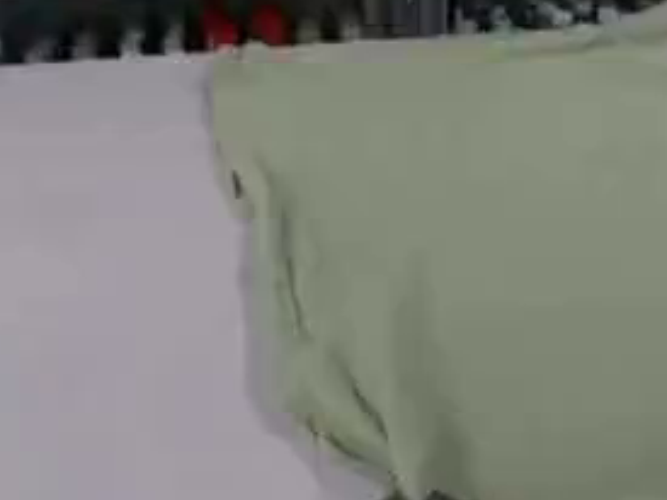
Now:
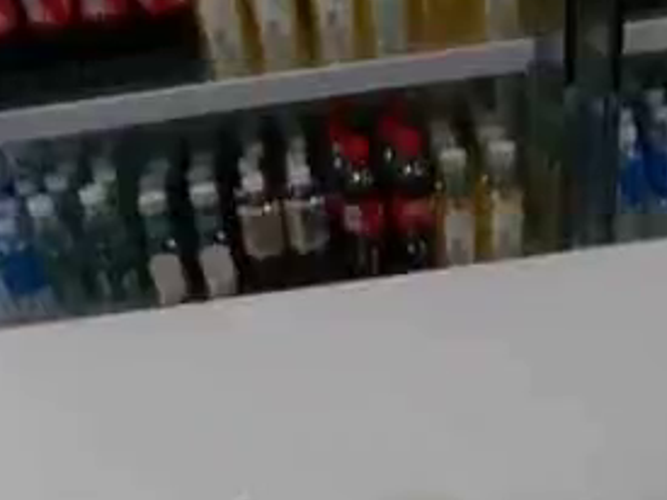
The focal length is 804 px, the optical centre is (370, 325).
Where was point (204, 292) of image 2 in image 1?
hidden
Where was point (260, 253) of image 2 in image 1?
hidden
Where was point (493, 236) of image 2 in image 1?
hidden
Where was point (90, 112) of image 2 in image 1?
out of view
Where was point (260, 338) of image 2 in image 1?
[103, 82]
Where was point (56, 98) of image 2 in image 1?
out of view
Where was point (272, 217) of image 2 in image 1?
hidden
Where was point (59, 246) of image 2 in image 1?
out of view
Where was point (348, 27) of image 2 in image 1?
out of view
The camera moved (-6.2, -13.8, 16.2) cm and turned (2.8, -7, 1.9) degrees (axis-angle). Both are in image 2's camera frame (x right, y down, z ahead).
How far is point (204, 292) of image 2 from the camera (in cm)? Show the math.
In image 1: hidden, so can't triangulate
Depth ≈ 121.4 cm
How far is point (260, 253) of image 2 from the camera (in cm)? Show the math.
In image 1: hidden, so can't triangulate
Depth ≈ 117.9 cm
